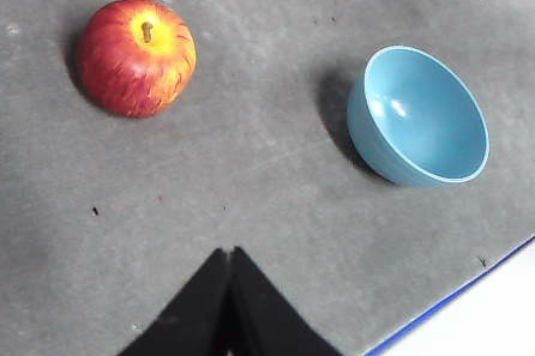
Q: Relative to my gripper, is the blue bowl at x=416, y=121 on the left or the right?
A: Right
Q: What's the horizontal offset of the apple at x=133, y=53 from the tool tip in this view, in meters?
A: 0.060 meters left
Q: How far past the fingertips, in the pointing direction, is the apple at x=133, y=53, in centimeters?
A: 22.7 centimeters
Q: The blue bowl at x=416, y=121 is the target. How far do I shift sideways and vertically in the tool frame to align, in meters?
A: 0.166 meters right; 0.091 meters down
